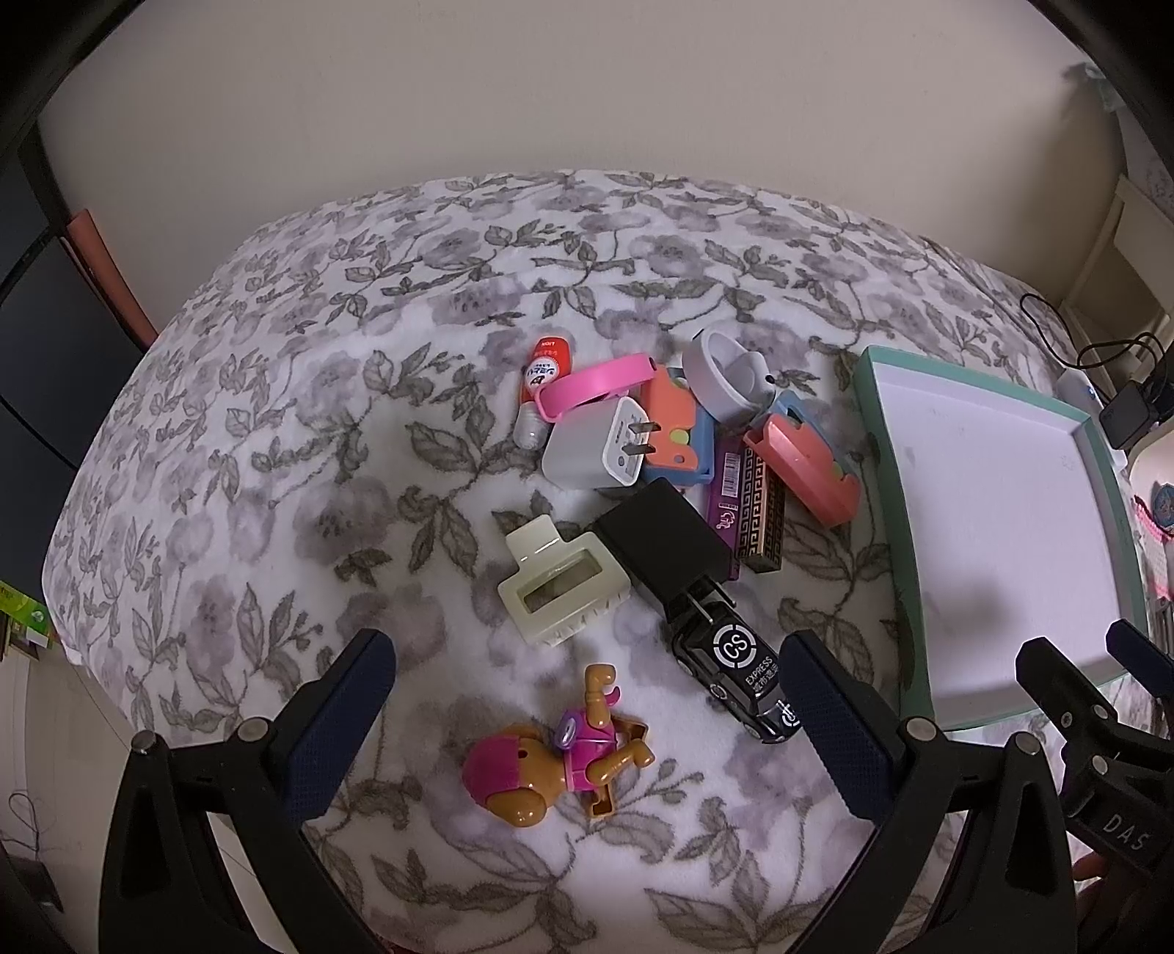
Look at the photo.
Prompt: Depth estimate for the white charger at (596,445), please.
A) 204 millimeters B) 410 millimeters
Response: A

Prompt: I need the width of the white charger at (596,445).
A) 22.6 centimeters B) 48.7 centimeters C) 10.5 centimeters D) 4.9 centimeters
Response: D

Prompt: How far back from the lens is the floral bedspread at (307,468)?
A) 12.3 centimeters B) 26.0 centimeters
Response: B

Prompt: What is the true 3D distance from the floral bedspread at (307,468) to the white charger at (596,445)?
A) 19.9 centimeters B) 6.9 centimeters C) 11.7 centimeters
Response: A

